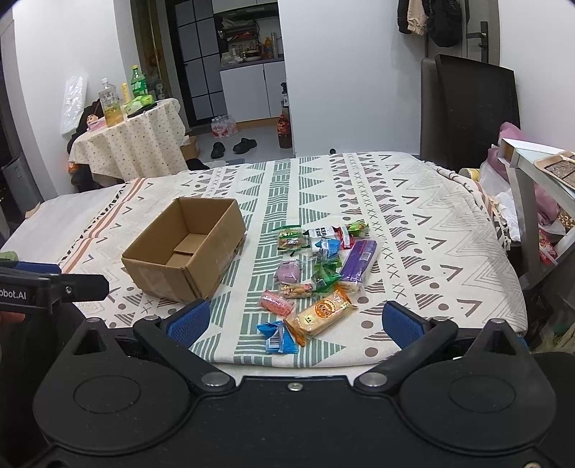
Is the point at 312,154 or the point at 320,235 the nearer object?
the point at 320,235

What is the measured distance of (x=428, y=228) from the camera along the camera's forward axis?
1.672ft

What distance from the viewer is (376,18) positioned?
1.161 m

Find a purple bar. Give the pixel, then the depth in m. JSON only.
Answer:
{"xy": [359, 261], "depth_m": 0.432}

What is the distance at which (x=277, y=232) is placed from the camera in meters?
0.569

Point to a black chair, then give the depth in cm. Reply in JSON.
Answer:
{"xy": [474, 111], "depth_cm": 65.6}

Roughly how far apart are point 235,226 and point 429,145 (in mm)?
689

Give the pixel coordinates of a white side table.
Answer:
(528, 173)

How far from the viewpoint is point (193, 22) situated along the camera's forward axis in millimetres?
2351

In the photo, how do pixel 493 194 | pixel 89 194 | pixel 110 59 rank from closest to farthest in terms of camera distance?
pixel 493 194 → pixel 89 194 → pixel 110 59

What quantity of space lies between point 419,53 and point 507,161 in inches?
57.94

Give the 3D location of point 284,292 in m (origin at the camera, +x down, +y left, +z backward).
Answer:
(0.088, 0.017, -0.416)

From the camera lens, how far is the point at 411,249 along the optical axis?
465 mm

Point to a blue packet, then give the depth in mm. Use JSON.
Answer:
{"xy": [278, 336], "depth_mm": 345}

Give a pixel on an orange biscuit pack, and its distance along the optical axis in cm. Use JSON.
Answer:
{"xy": [321, 311], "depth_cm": 37.0}

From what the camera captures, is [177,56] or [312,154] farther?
[177,56]

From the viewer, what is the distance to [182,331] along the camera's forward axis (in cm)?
9.9

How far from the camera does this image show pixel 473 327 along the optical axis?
308mm

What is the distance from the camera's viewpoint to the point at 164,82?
274.9cm

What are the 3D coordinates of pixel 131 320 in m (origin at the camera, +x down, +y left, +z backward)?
(0.153, 0.297, -0.406)

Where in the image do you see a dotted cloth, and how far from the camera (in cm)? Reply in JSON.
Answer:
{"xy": [125, 143], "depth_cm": 91.9}

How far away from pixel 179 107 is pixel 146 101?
0.228 m

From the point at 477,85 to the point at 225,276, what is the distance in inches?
36.96
